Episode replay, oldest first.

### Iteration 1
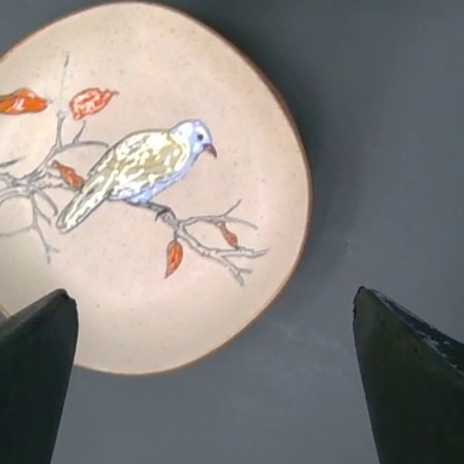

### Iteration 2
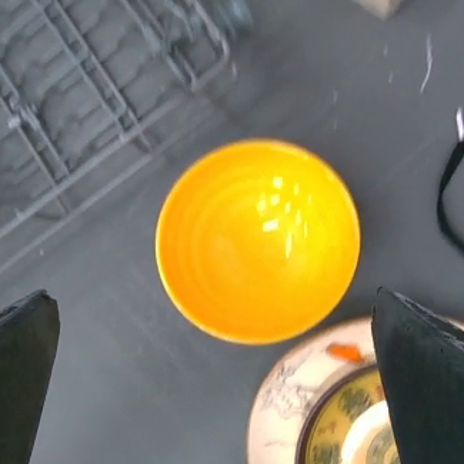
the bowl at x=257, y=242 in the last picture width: 13 centimetres
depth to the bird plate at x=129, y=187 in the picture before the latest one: 32 centimetres
